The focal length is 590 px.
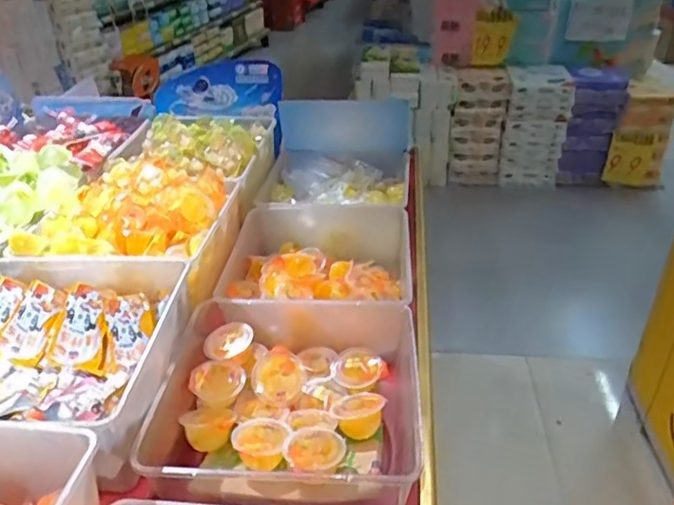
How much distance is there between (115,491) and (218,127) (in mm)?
793

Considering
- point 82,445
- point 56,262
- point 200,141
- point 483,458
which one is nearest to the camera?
point 82,445

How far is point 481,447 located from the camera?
1.727m

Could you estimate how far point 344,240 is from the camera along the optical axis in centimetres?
111.2

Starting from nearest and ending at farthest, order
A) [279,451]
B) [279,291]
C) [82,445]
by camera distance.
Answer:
1. [82,445]
2. [279,451]
3. [279,291]

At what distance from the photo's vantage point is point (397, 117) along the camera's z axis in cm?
132.5

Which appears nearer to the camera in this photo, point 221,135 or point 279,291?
point 279,291

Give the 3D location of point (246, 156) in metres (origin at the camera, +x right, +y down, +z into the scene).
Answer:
(-0.179, -0.190, 1.167)

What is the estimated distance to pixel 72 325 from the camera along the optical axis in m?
0.734

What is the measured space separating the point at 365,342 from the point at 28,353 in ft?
1.497

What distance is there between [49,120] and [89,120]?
12.5 centimetres

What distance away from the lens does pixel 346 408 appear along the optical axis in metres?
0.746

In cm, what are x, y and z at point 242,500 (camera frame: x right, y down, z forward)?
(-10.3, 27.3, 64.4)

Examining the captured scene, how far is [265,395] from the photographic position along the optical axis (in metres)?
0.770

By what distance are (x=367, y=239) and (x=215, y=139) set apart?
0.379 m

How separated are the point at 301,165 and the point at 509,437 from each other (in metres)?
1.016

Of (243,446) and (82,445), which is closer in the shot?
(82,445)

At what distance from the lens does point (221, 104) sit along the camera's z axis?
54.72 inches

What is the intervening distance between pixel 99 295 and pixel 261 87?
789mm

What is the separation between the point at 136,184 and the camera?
102.0cm

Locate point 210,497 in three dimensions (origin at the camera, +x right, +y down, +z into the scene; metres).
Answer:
(-0.139, 0.269, 0.644)

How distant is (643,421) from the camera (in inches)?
67.77

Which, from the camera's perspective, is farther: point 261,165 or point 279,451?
point 261,165
